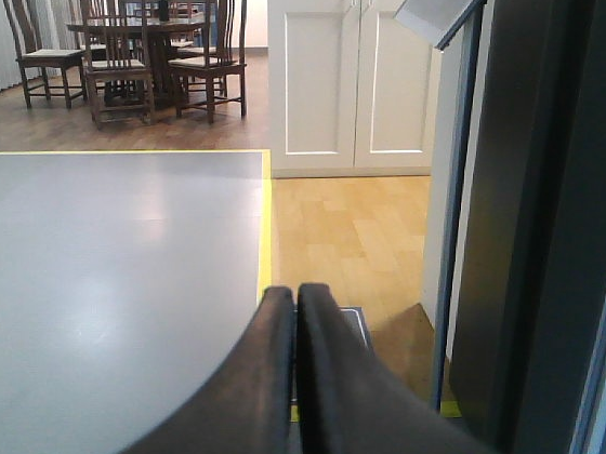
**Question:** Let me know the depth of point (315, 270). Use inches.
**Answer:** 82.6 inches.

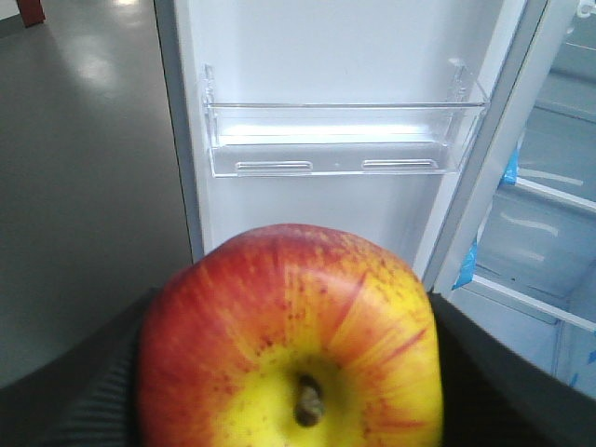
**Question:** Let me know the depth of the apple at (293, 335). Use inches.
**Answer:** 3.3 inches.

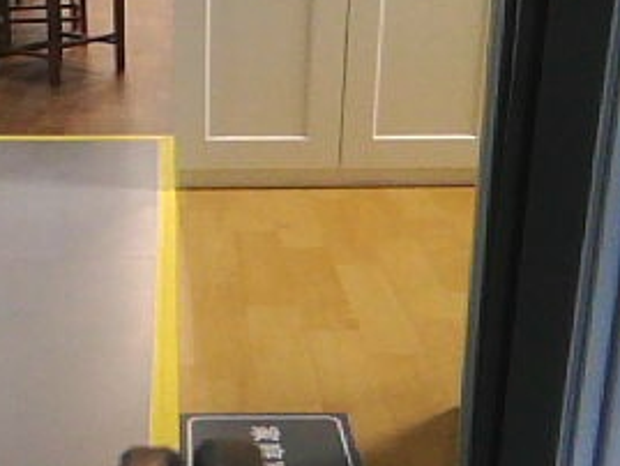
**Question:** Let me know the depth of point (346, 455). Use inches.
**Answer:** 74.2 inches.

